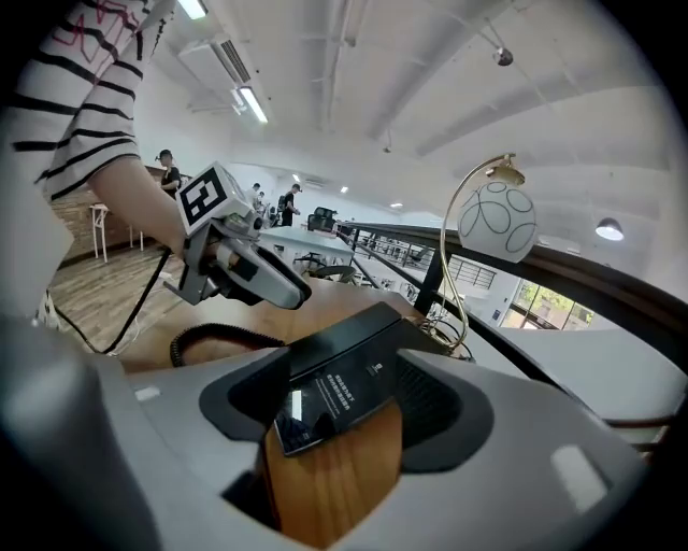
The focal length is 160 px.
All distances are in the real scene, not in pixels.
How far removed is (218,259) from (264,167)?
5638mm

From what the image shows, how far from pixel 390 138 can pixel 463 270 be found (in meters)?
4.74

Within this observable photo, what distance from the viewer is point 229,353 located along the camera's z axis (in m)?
0.20

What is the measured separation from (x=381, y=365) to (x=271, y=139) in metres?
5.61

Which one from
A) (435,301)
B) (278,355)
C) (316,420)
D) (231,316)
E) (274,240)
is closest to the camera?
(278,355)

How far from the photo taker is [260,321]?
29.1cm

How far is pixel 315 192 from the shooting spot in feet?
17.39

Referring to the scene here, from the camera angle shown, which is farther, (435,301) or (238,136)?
(238,136)

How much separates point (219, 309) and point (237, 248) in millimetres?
210

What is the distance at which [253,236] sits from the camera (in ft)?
0.69

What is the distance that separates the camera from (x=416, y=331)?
194 mm

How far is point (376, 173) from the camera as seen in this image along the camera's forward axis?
164.71 inches

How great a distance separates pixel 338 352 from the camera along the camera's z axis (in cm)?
18.4

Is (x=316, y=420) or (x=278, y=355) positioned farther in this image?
(x=316, y=420)

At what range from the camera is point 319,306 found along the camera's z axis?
16.01 inches

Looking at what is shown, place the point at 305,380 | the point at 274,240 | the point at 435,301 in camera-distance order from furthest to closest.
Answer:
the point at 274,240 > the point at 435,301 > the point at 305,380

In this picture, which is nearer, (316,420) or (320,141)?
(316,420)

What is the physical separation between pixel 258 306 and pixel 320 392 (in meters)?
0.25

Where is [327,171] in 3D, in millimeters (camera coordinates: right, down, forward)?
(-374, -2894, 4205)

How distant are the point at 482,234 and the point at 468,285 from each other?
6.62 metres

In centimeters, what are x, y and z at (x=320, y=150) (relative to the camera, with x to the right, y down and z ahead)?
(-54.3, -341.9, 389.1)

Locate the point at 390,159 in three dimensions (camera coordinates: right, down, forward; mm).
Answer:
(1406, -3173, 3926)

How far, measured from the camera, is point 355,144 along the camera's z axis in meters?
3.79
